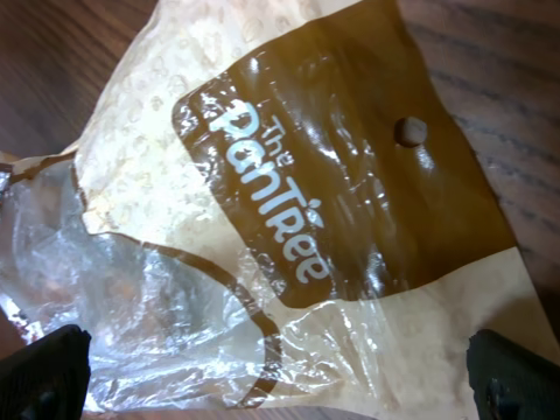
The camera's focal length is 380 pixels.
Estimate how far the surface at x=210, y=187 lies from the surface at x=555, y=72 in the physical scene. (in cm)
Roughly 8.3 centimetres
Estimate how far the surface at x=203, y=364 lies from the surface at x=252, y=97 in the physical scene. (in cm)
Roughly 8.4 centimetres
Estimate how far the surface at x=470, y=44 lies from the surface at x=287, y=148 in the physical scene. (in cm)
Roughly 4.8 centimetres
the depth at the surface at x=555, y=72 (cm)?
Roughly 7.6 centimetres
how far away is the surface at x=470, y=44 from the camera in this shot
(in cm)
Roughly 8.4 centimetres
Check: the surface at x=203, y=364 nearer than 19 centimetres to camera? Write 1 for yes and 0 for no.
1
